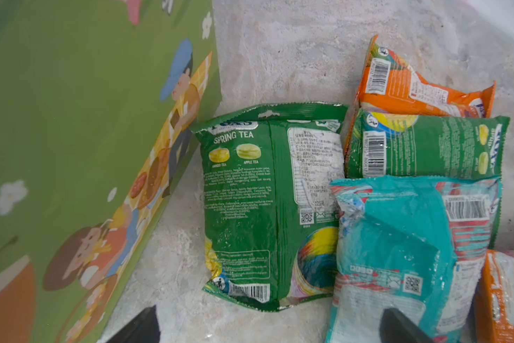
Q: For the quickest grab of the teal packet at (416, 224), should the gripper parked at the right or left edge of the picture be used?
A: right
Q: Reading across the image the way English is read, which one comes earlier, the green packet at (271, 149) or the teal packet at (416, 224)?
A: the green packet
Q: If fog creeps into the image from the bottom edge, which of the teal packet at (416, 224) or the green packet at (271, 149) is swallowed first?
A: the teal packet
